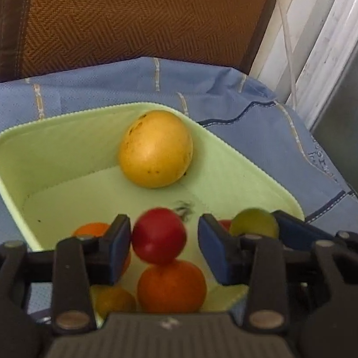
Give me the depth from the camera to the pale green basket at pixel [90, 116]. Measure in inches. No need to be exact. 10
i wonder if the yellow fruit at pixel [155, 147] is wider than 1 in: yes
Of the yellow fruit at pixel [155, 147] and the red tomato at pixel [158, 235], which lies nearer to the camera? red tomato
